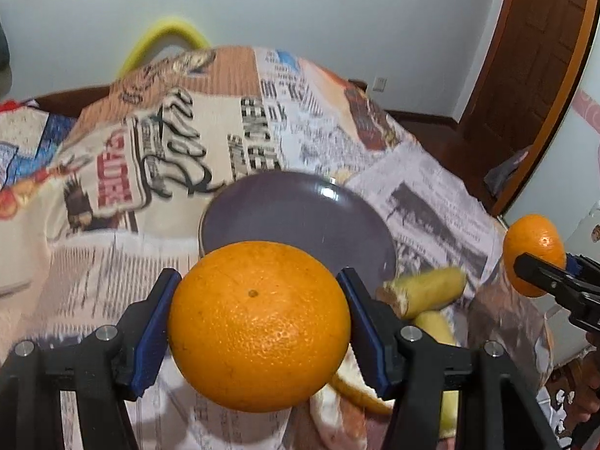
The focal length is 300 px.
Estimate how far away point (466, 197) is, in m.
0.428
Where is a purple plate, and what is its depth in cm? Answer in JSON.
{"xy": [307, 214], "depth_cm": 32.3}
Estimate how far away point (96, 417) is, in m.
0.043
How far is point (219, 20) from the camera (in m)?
1.257
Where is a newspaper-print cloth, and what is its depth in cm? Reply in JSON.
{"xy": [112, 224], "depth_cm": 26.1}
